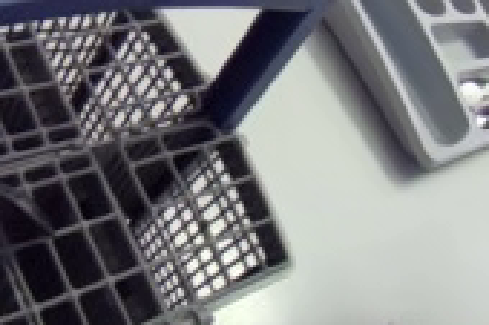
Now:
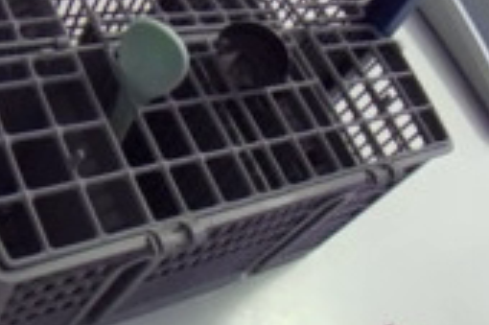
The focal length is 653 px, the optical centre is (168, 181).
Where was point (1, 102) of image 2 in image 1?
out of view
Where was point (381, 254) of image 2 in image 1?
out of view
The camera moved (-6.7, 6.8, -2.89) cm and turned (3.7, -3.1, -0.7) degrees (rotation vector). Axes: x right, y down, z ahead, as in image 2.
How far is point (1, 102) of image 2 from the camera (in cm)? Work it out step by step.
Match in image 1: out of view, so can't triangulate
Depth by eye ≈ 20.0 cm
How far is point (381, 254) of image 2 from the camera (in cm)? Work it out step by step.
Match in image 1: out of view, so can't triangulate
Depth by eye ≈ 39.5 cm
